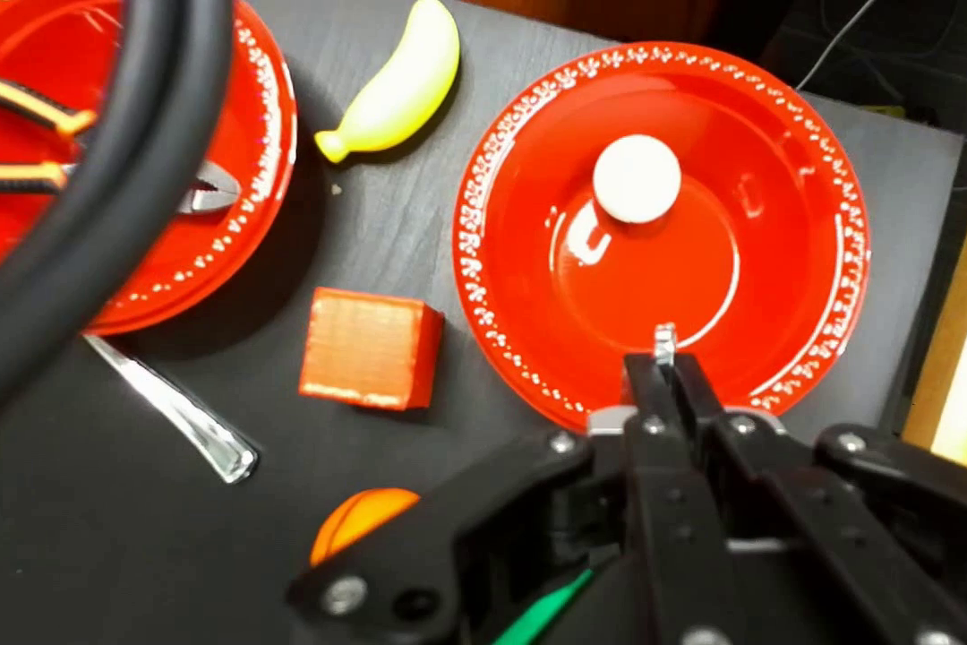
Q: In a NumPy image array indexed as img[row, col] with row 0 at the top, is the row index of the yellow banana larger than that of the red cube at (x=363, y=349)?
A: no
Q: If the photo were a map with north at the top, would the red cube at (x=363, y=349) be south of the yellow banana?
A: yes
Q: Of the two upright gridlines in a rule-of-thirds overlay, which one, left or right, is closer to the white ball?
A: right
